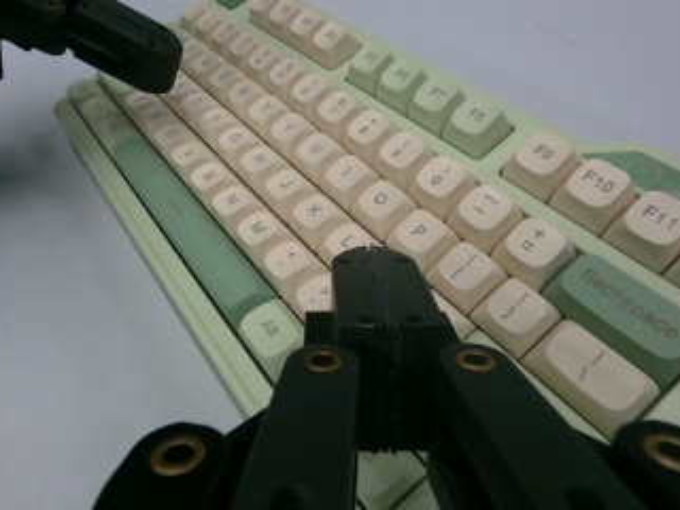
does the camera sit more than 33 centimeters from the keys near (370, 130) No.
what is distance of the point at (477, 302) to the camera Roughly 13.4 centimeters from the viewpoint.
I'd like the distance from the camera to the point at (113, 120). 22.1 centimeters.
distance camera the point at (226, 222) 17.0 centimeters, roughly.
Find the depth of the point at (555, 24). Its depth is about 24.4 centimeters.
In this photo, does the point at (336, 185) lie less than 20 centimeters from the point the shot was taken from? Yes.
